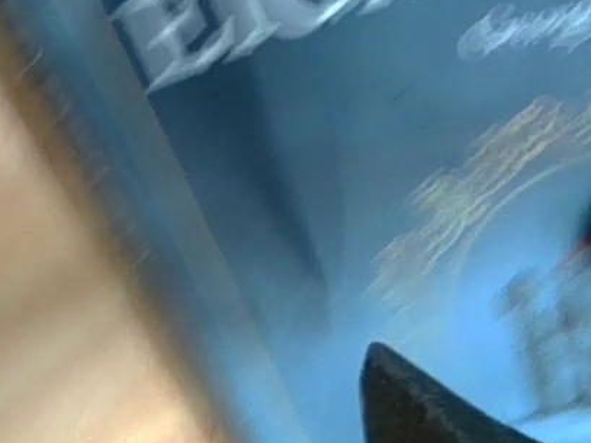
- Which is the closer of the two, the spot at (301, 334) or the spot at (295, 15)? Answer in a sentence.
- The spot at (295, 15) is nearer.
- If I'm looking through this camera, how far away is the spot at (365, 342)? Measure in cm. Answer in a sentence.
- Its depth is about 18.0 cm.
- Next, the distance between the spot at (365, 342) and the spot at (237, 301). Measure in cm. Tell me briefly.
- 2.6 cm
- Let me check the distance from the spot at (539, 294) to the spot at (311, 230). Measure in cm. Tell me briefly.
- Looks like 4.3 cm.
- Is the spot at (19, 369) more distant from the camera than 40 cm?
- No.
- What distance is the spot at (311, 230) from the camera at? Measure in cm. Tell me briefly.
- Estimated at 16.7 cm.
